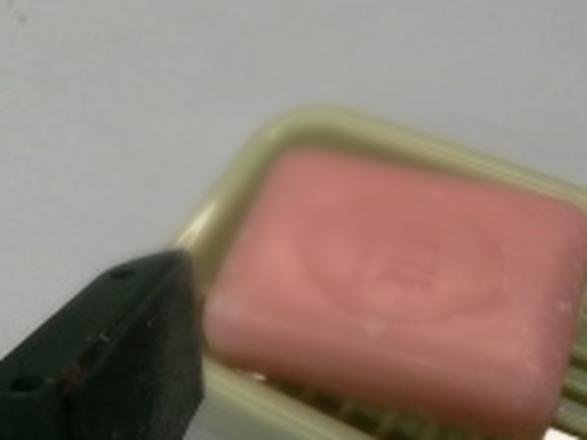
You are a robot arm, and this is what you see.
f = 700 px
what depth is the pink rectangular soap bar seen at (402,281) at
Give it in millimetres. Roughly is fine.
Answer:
The distance from the camera to the pink rectangular soap bar seen at (402,281) is 143 millimetres.
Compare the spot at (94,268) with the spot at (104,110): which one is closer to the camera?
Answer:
For the spot at (94,268) versus the spot at (104,110), closer to the camera is the spot at (94,268).
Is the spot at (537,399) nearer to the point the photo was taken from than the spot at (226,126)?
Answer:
yep
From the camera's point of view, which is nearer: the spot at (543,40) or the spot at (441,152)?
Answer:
Of the spot at (543,40) and the spot at (441,152), the lower depth value goes to the spot at (441,152).
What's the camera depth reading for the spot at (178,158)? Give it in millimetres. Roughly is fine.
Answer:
Along the camera's viewing axis, the spot at (178,158) is 235 millimetres out.
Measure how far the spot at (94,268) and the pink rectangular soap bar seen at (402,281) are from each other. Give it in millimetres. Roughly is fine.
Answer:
Taking depth into account, the spot at (94,268) and the pink rectangular soap bar seen at (402,281) are 108 millimetres apart.
